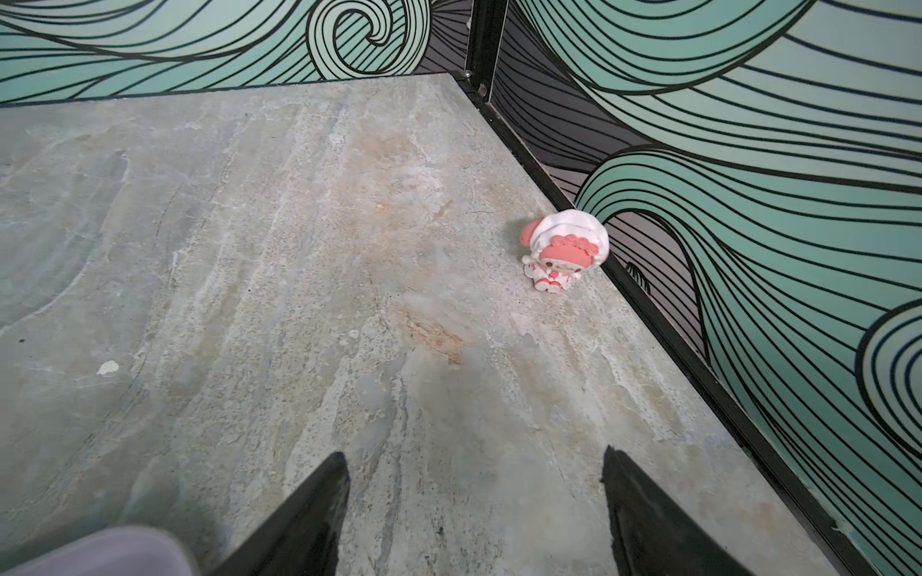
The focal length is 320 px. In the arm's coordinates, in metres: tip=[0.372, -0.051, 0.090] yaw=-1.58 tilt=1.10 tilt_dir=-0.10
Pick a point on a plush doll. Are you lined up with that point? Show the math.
Plush doll: at (564, 238)
Spot straight below the gripper: (441, 495)
Error right in the picture ≈ 0.065 m
Error up in the picture ≈ 0.123 m
Picture right, in the arm's axes = (cos(yaw), sin(yaw)) = (cos(-1.58), sin(-1.58)) = (-0.009, -1.000)
Picture up, in the arm's axes = (-sin(yaw), cos(yaw)) = (1.000, -0.009)
Move = error right × picture right + error up × picture up = 0.065 × (-0.009, -1.000) + 0.123 × (1.000, -0.009) = (0.122, -0.066) m
Target = tip + move = (0.372, -0.051) + (0.122, -0.066) = (0.494, -0.117) m
Distance to move = √(0.122² + (-0.066)²) = 0.139 m
Lined up (within 0.02 m)? 0.139 ≥ 0.02, so no
